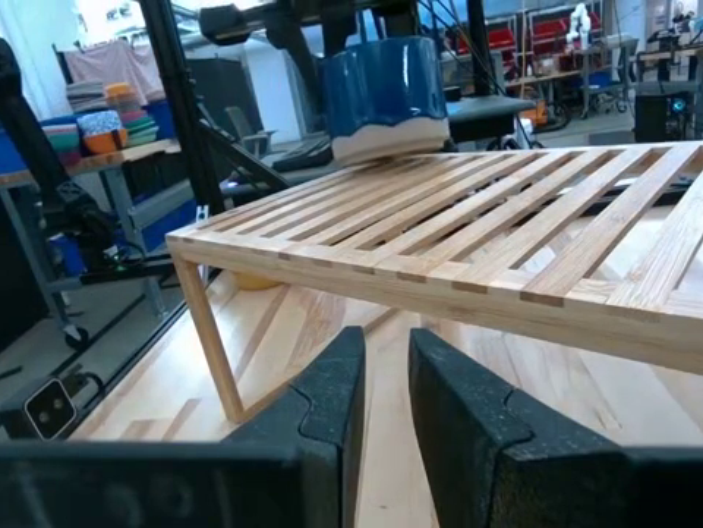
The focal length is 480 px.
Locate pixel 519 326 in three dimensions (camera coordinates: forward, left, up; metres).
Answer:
(0.164, -0.057, -0.021)

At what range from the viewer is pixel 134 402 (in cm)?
49.0

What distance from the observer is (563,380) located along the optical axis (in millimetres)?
377

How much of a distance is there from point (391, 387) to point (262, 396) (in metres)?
0.124

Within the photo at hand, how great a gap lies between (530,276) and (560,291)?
13 mm

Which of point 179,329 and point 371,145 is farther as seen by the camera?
point 179,329

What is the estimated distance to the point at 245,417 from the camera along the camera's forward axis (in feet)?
1.390

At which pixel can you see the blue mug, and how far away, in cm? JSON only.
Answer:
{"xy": [380, 81], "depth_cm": 37.9}

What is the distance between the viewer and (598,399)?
0.349 m

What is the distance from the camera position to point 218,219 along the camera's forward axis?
0.350 m

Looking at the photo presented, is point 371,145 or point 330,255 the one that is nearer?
point 330,255

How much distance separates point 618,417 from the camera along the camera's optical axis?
32.8cm

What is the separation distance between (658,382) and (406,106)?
0.283m

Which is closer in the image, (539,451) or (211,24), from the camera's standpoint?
(539,451)

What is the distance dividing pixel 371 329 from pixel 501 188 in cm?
29.7

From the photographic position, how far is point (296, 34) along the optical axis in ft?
1.337

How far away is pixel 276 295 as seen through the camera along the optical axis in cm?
70.7

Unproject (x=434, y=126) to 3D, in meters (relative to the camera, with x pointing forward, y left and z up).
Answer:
(0.392, -0.068, 0.113)
